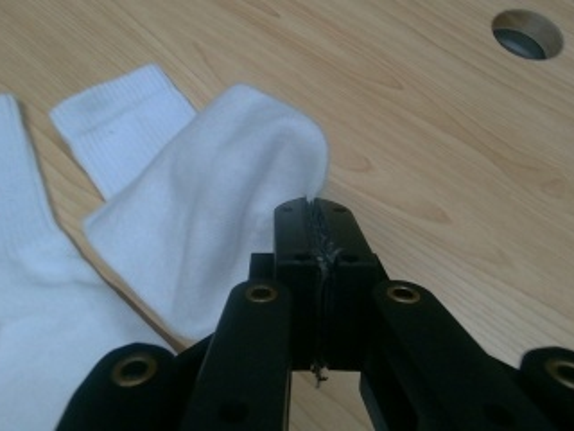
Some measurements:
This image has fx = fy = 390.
<question>Find the distance between pixel (531, 81) and pixel (52, 223).
A. 302 mm B. 185 mm C. 69 mm D. 113 mm</question>
<answer>A.</answer>
<question>What is the depth value of pixel (40, 293)?
A. 174 mm B. 112 mm</question>
<answer>A.</answer>
<question>Okay, pixel (185, 329) versus pixel (431, 130): which one's closer to the camera?
A. pixel (185, 329) B. pixel (431, 130)</question>
<answer>A.</answer>
<question>which one is more distant pixel (78, 157) or pixel (314, 60)
A. pixel (314, 60) B. pixel (78, 157)</question>
<answer>A.</answer>
<question>Distance of pixel (52, 223) from the lens?
A. 392 mm B. 191 mm</question>
<answer>B.</answer>
<question>What distance is there between pixel (431, 130) and pixel (185, 329)?
A. 180 mm B. 44 mm C. 89 mm D. 22 mm</question>
<answer>A.</answer>
<question>Can you tell how far pixel (531, 81) is from the camera?
A. 525 mm B. 262 mm</question>
<answer>B.</answer>
